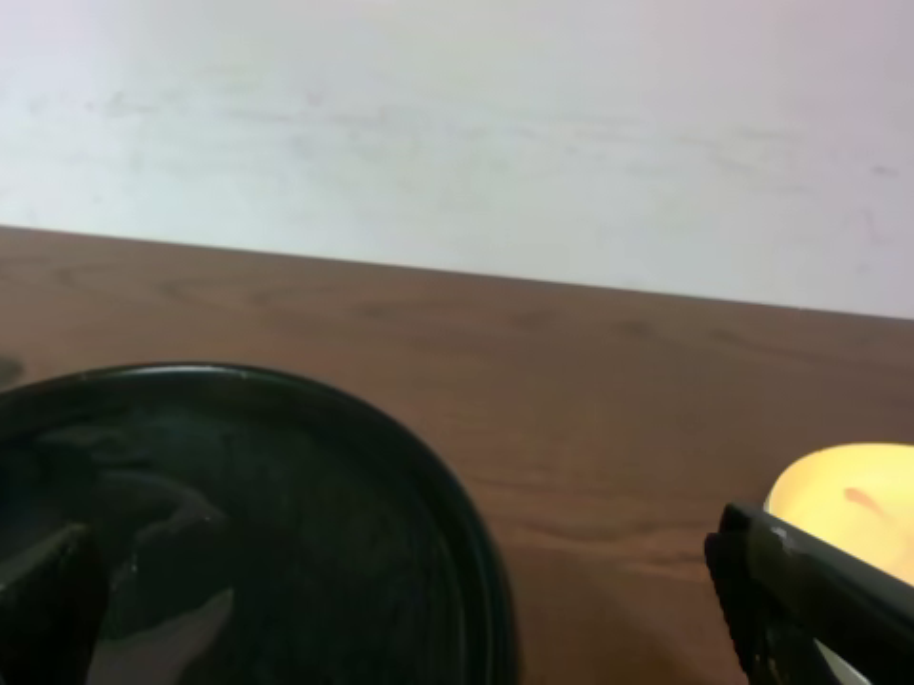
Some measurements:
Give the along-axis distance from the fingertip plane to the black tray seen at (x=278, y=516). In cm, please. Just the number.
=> 18.0
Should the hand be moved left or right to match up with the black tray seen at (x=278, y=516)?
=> left
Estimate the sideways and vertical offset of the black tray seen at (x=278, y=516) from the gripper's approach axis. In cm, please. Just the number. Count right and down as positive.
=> -5.9, 14.4
